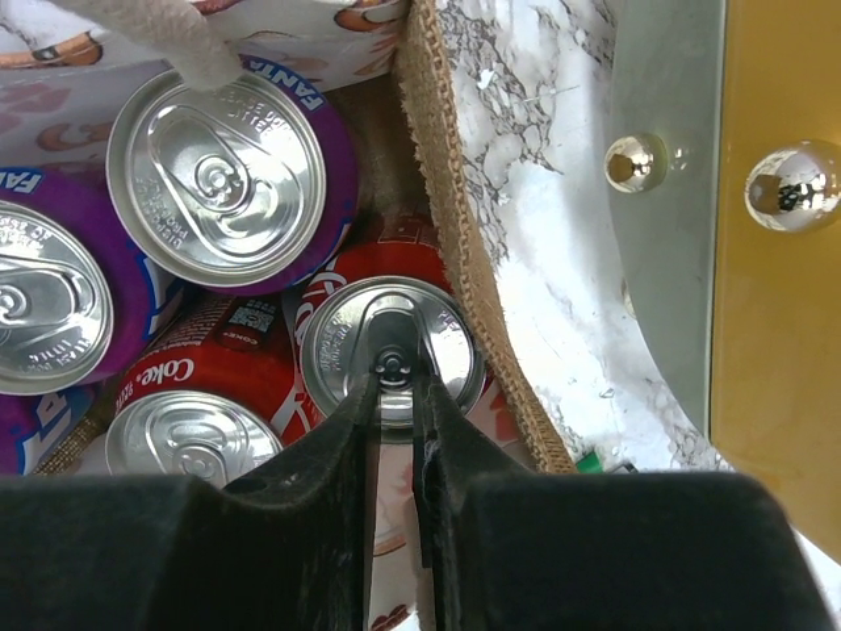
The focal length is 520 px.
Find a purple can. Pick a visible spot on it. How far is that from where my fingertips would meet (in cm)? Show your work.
Where the fingertips would meet: pixel (399, 381), depth ≈ 14.9 cm
Purple can: pixel (234, 178), depth ≈ 12.8 cm
Forward = object depth − fingertip depth = 12.8 − 14.9 = -2.1 cm
Right of the fingertips ≈ -4.0 cm
Down from the fingertips ≈ -5.3 cm
Distance = √(forward² + right² + down²) = √((-2.1)² + (-4.0)² + (-5.3)²) = 7.0 cm
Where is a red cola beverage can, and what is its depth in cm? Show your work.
Location: (208, 406)
Edge pixels: (120, 390), (295, 390)
Apparent size = 295 − 120 = 175 px
True size ≈ 5.2 cm
Depth = focal length × true size ÷ apparent size = 520 × 5.2 ÷ 175 = 15.5 cm
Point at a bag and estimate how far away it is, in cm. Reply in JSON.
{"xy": [465, 246], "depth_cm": 12.9}
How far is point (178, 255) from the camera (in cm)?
13.2
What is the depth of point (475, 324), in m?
0.136
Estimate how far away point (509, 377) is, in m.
0.137
